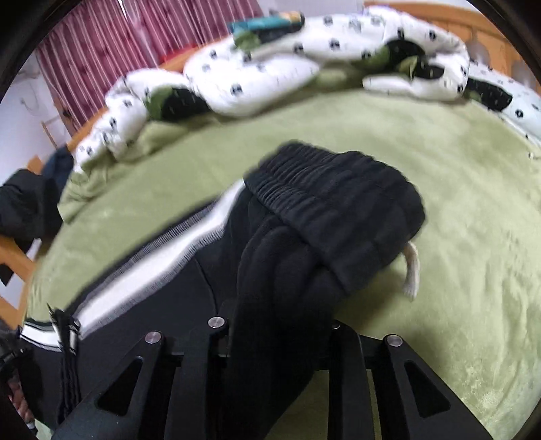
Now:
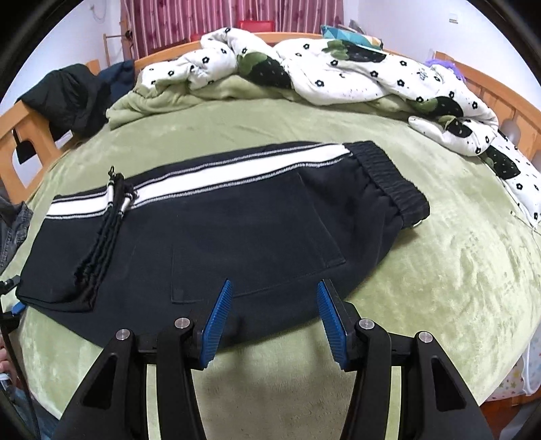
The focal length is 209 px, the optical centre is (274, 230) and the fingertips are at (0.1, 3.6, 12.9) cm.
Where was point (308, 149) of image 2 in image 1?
[206, 212]
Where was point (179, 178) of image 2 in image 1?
[98, 298]
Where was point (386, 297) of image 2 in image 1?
out of view
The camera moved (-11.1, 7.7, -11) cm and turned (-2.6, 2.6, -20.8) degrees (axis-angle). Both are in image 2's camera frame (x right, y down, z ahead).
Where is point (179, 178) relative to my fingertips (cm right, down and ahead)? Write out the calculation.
In image 1: (98, 298)
Lens distortion: too large to triangulate
Depth by eye ≈ 28.6 cm
Right of the camera ≈ -14.4 cm
Down from the camera ≈ -7.9 cm
From the fingertips = (right, down, depth) - fingertips = (-14.4, -7.9, 28.6) - (0.1, 3.6, 12.9) = (-14.5, -11.5, 15.7) cm
Is that point where the fingertips would close? no
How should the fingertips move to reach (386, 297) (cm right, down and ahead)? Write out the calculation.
In image 1: out of view, so can't triangulate
Depth by eye ≈ 18.5 cm
Right of the camera ≈ 11.5 cm
Down from the camera ≈ 6.8 cm
From the fingertips = (right, down, depth) - fingertips = (11.5, 6.8, 18.5) - (0.1, 3.6, 12.9) = (11.4, 3.2, 5.6) cm
Is that point where the fingertips would close? no
